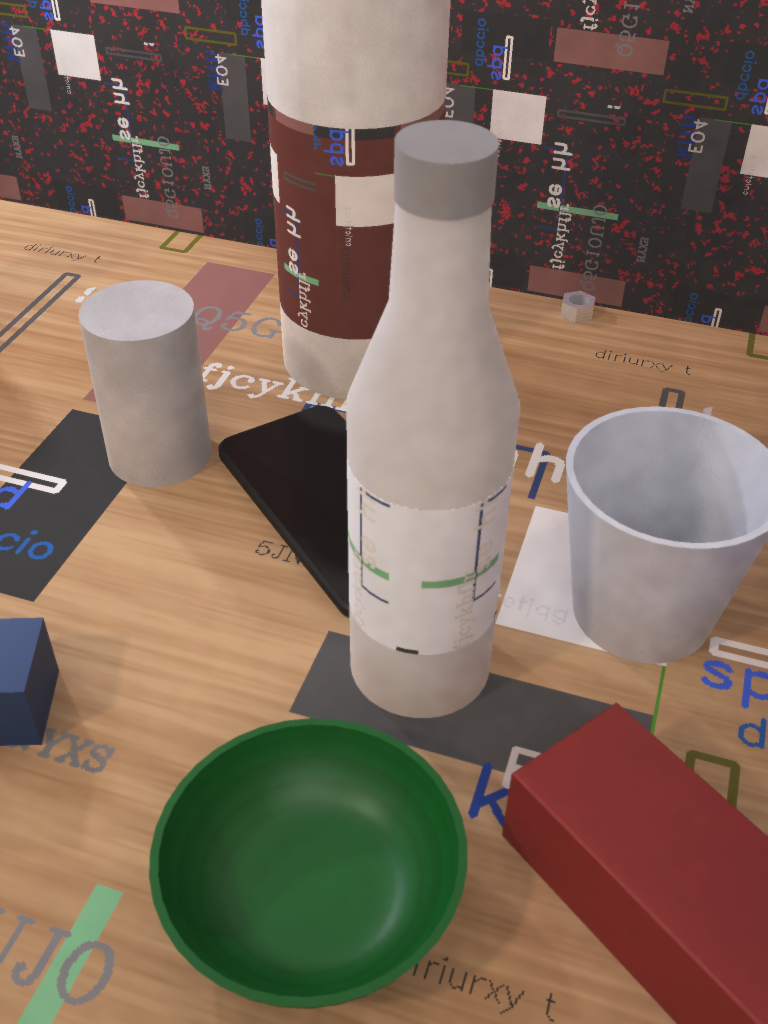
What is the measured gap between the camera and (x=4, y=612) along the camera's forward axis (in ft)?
1.590

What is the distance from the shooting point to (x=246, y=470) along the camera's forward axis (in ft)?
1.793

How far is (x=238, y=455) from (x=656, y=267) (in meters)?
0.429

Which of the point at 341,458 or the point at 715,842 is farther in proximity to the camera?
the point at 341,458

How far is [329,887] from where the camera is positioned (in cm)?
38.4

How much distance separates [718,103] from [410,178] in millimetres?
523

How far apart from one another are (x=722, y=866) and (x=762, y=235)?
0.568 meters

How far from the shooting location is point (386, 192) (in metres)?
0.525

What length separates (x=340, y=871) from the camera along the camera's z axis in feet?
1.275

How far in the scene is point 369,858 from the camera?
393 millimetres

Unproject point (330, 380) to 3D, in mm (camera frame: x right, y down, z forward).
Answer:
(-30, -73, 600)

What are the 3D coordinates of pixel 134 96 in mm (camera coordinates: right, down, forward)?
(-204, -339, 883)

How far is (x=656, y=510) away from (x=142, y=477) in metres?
0.252

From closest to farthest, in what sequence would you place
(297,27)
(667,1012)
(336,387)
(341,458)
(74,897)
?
1. (667,1012)
2. (74,897)
3. (297,27)
4. (341,458)
5. (336,387)

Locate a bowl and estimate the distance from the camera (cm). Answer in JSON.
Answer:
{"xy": [308, 863], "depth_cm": 39.1}

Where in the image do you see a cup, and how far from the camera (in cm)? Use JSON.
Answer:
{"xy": [668, 499], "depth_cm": 48.7}

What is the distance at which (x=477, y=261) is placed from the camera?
325mm

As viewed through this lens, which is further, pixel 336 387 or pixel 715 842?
pixel 336 387

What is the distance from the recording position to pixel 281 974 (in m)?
0.358
